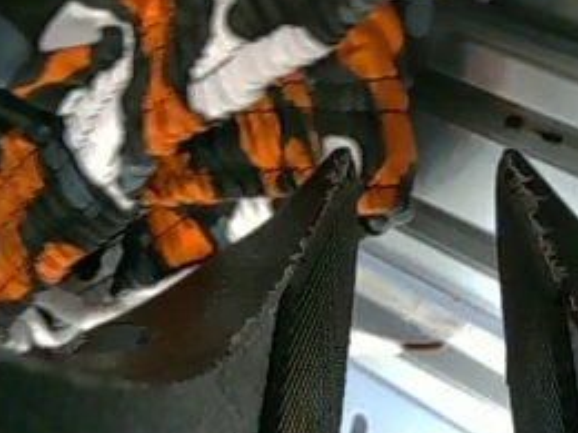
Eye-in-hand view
camera depth of the point at (485, 280): 7.7 inches
the point at (147, 338) or the point at (61, 207) farther away: The point at (61, 207)
the point at (154, 109) distance from the point at (61, 47): 1.5 inches
distance camera to the point at (572, 127): 6.8 inches
the point at (61, 47) depth value: 7.3 inches
range to the point at (325, 103): 6.9 inches
